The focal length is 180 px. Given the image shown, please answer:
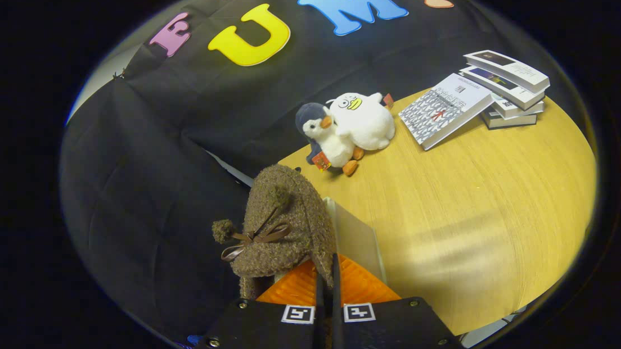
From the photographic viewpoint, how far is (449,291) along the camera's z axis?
18.1 centimetres

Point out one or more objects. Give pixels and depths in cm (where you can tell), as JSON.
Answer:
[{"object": "black cloth wall", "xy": [148, 189]}, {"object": "light wooden table", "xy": [469, 211], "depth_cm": 24.3}, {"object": "brown fuzzy shoe", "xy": [283, 228]}, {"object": "white duck", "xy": [364, 120], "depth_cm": 43.0}, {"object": "penguin", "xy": [323, 136], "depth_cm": 46.1}, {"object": "storage box", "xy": [356, 244], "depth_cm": 25.5}]

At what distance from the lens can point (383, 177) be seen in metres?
0.427

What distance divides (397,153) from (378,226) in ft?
0.727

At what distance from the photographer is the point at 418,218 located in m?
0.313

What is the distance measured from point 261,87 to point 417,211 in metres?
0.763

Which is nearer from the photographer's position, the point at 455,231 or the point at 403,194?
the point at 455,231

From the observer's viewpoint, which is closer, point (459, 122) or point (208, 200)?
point (459, 122)

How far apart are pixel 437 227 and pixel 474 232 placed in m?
0.079

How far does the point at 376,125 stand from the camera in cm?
43.0

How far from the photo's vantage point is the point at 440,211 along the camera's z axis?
288 millimetres

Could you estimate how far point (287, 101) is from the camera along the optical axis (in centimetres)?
73.7

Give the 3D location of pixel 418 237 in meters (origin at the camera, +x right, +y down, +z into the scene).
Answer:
(0.206, 0.138, 0.292)

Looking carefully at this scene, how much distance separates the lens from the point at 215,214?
34.82 inches

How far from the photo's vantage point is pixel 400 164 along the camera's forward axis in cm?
41.3

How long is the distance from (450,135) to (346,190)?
0.324 metres

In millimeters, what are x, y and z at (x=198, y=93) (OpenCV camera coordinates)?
(-557, -461, 693)

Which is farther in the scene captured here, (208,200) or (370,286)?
(208,200)
